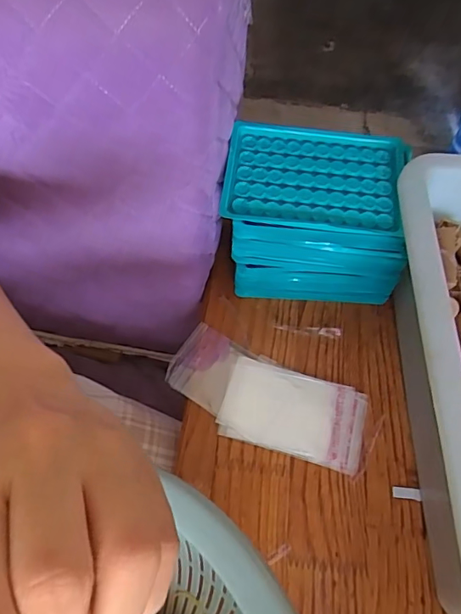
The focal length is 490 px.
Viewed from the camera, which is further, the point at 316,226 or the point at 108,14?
the point at 316,226

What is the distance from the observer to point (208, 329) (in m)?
0.410

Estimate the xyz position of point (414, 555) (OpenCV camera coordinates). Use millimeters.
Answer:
(125, 168, 335)

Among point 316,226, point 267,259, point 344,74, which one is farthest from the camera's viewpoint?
point 344,74

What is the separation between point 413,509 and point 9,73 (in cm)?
38.7

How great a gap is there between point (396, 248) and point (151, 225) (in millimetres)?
176

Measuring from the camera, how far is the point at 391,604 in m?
0.322

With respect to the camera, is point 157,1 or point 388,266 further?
point 388,266

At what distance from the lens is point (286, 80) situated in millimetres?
1320

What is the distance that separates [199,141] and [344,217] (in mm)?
114

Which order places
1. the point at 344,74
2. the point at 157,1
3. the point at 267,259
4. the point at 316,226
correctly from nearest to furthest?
the point at 157,1, the point at 316,226, the point at 267,259, the point at 344,74

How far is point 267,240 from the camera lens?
35.6 centimetres

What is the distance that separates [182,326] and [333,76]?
3.655 ft

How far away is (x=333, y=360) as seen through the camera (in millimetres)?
401

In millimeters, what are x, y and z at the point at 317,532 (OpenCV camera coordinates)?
(61, 156, 341)

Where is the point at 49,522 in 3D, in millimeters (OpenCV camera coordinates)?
(-44, 52, 118)

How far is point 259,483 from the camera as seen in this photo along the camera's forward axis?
355 mm

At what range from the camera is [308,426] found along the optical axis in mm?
372

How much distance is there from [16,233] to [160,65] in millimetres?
190

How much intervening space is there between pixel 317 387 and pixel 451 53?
1252 mm

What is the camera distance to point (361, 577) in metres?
0.330

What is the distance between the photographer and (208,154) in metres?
0.319

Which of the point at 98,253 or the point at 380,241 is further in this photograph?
the point at 98,253
